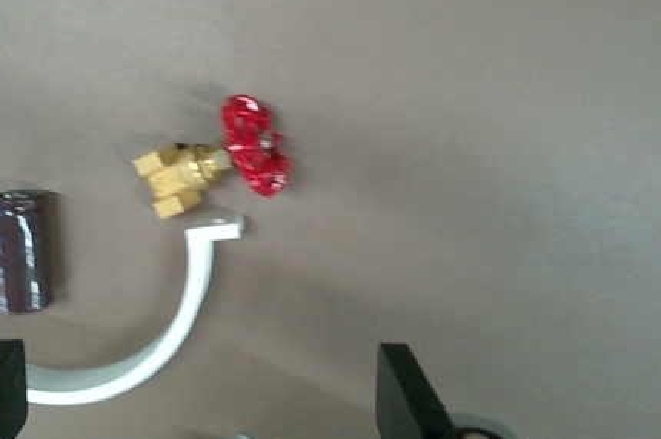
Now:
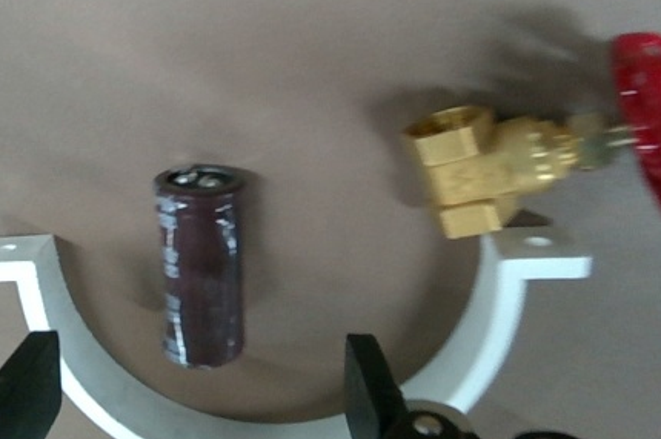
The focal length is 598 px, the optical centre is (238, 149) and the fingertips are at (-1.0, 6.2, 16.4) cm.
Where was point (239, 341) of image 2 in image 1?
[44, 297]
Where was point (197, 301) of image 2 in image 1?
[13, 268]
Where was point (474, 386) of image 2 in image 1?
[186, 314]
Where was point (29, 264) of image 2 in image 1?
out of view
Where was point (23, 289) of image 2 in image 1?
out of view
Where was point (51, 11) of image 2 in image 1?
out of view
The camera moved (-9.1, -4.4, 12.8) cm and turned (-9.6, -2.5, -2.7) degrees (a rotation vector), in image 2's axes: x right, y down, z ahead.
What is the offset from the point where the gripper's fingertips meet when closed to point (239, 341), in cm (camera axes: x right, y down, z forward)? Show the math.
In image 1: (44, 297)
Lens distortion: small
Corrected for the turn = (44, 297) rotated by (9.6, 2.5, 2.7) degrees = (73, 185)
Parallax in x = 73 - 239 = -166 px
Pixels from centre = 73 - 238 = -165 px
Depth = (focal length × move right - pixels from centre × move ahead) / parallax = (598 × (-9.1) - (-165) × 12.8) / (-166) = (-5441.8 - (-2112)) / (-166) = -3329.8 / (-166) = 20.1 cm
Right of the camera = (x - centre x) × depth / focal length = (239 - 238) × 20.1 / 598 = 0.0 cm
Down from the camera = (y - centre y) × depth / focal length = (341 - 149) × 20.1 / 598 = 6.5 cm
Offset = (right, down, depth) - fingertips = (0.0, 6.5, 20.1) - (-1.0, 6.2, 16.4) = (1.0, 0.3, 3.7) cm
If I closed now, would that point be between the fingertips? no
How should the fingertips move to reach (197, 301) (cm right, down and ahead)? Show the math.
In image 1: (13, 268)
Lens distortion: small
Corrected for the turn = (13, 268) rotated by (9.6, 2.5, 2.7) degrees = (43, 156)
Parallax in x = 43 - 197 = -154 px
Pixels from centre = 43 - 238 = -195 px
Depth = (focal length × move right - pixels from centre × move ahead) / parallax = (598 × (-9.1) - (-195) × 12.8) / (-154) = (-5441.8 - (-2496)) / (-154) = -2945.8 / (-154) = 19.1 cm
Right of the camera = (x - centre x) × depth / focal length = (197 - 238) × 19.1 / 598 = -1.3 cm
Down from the camera = (y - centre y) × depth / focal length = (301 - 149) × 19.1 / 598 = 4.9 cm
Offset = (right, down, depth) - fingertips = (-1.3, 4.9, 19.1) - (-1.0, 6.2, 16.4) = (-0.3, -1.3, 2.7) cm
If I closed now, would that point be between the fingertips? no
